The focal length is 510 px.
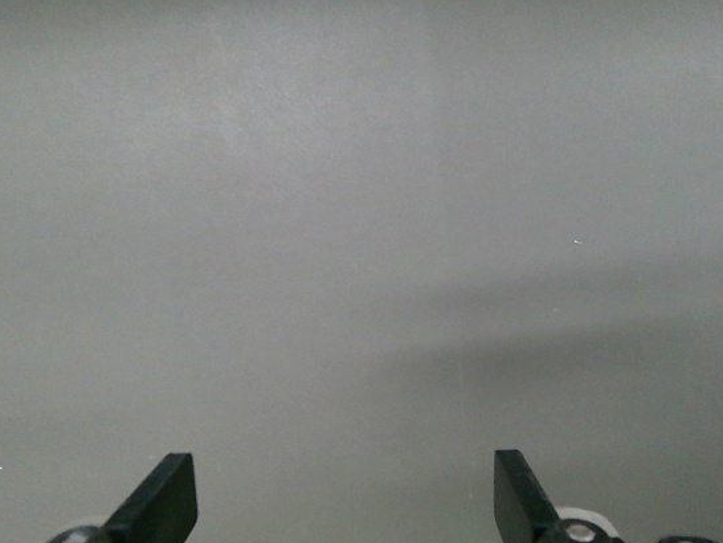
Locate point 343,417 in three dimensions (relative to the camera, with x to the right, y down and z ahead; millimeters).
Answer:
(-21, 170, 592)

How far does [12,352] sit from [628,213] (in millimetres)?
705

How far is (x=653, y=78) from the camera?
516 millimetres

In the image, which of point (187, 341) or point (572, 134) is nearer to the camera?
point (572, 134)

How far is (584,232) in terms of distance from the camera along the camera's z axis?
546 millimetres

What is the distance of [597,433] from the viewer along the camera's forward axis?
22.97 inches

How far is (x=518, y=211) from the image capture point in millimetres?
545

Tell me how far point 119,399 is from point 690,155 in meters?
0.686

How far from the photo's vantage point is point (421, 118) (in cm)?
53.3

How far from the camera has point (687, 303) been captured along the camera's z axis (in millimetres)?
554

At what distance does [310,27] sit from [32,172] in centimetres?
33.2

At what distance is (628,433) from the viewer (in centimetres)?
58.2

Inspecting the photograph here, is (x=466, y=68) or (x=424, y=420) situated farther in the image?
(x=424, y=420)

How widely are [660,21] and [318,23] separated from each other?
34.1cm

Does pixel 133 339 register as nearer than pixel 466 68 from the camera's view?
No

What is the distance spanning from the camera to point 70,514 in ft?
2.054

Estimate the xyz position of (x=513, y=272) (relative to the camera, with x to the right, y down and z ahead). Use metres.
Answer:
(0.166, 0.001, 0.556)

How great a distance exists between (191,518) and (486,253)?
1.491 feet

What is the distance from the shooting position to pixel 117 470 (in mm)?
615

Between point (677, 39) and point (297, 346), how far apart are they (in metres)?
0.508

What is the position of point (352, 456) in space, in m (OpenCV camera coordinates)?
(-0.010, 0.219, 0.600)
